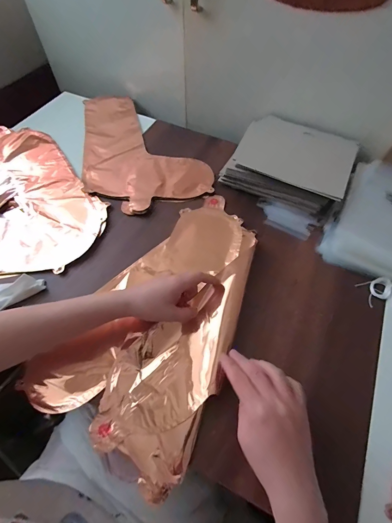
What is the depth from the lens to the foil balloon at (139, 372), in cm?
40.9
